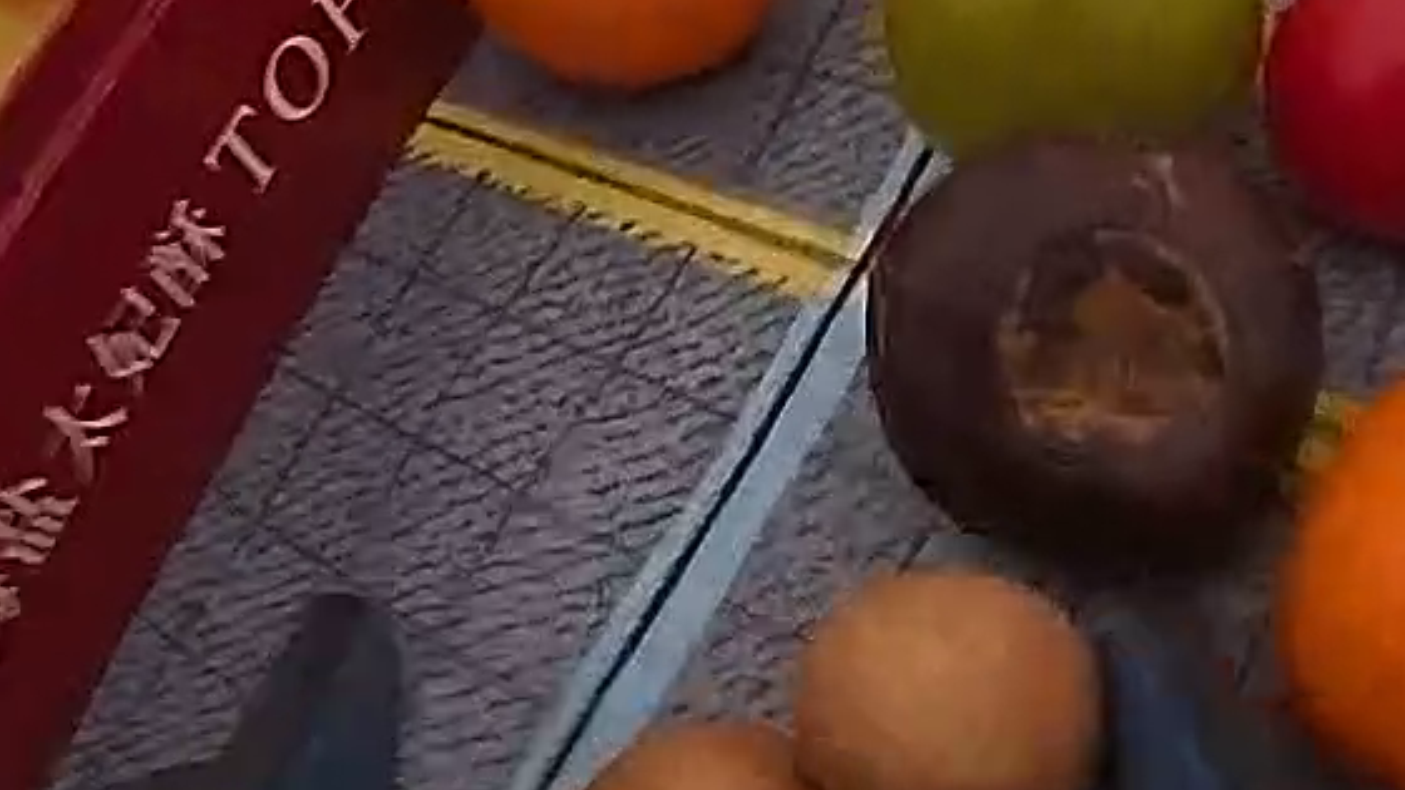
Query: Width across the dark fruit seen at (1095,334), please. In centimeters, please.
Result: Just about 3.7 cm.
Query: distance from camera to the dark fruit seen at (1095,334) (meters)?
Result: 0.120 m from the camera.
